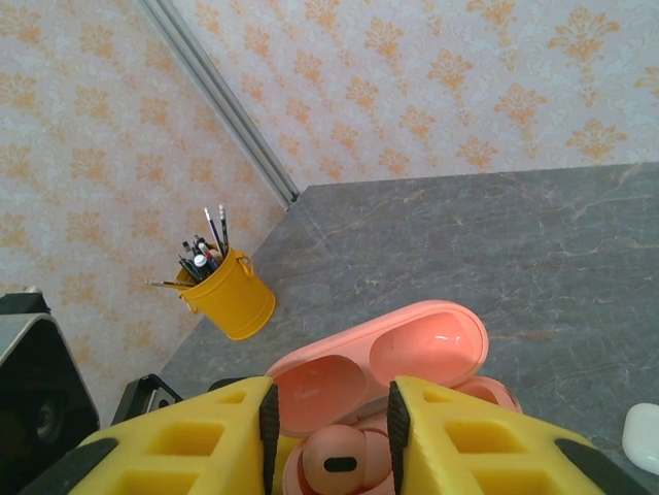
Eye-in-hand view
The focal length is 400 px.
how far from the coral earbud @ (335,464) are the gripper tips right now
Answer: I'd put it at 2.3 centimeters.
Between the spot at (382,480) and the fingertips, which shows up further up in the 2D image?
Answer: In the 2D image, the fingertips appear further up.
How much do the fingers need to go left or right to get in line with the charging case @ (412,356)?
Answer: Maybe 2.0 centimeters right.
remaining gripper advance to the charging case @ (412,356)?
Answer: The charging case @ (412,356): 1.2 centimeters.
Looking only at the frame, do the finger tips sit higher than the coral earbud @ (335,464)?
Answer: Yes.
